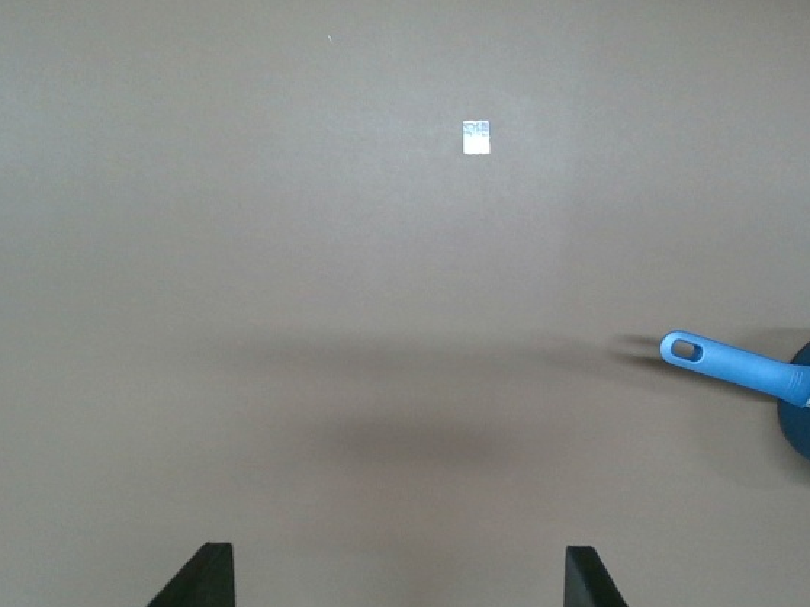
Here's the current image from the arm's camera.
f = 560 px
end effector aim correction toward the small white scrap seen at column 476, row 129 ... Right 0.05 metres, up 0.23 metres
the small white scrap seen at column 476, row 129 distance along gripper axis ... 0.38 metres
